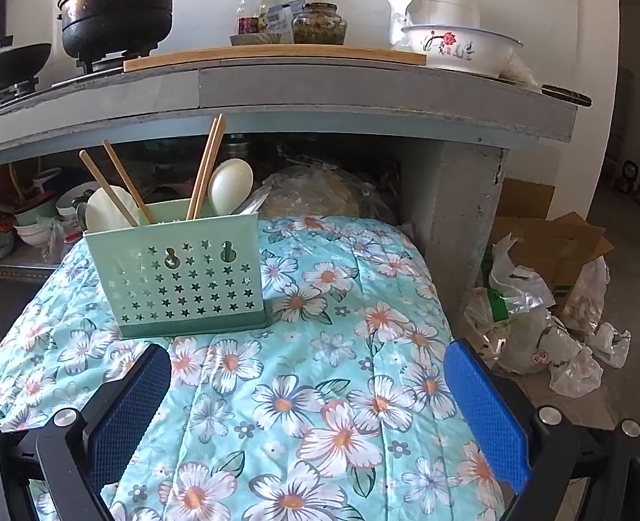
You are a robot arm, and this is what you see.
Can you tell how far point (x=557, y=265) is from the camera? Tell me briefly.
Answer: Maybe 34.9 in.
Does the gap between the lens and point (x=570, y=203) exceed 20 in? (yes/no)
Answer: yes
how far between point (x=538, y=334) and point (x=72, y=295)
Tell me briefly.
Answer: Looks like 42.7 in.
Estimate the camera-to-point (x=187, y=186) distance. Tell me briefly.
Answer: 33.2 in, roughly.
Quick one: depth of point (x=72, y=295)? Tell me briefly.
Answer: That's 15.3 in.
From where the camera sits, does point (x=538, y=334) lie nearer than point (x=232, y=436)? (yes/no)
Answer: no
